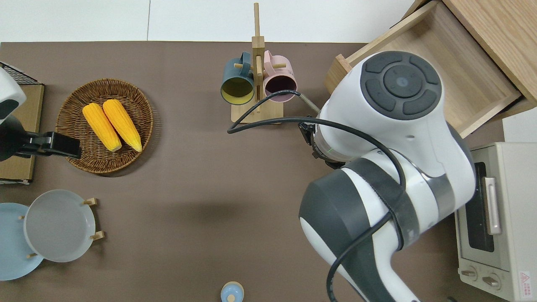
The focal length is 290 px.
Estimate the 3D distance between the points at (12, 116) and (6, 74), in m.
0.078
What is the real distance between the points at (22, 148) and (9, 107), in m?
0.105
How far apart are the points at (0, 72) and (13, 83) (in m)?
0.020
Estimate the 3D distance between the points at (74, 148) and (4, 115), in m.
0.127
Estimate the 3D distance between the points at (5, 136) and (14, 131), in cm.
1.5
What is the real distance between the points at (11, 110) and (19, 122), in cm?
6.8
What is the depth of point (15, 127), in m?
0.403
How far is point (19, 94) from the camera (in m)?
0.356
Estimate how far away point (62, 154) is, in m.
0.477
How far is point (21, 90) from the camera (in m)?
0.361
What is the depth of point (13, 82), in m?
0.359
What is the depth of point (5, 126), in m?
0.387
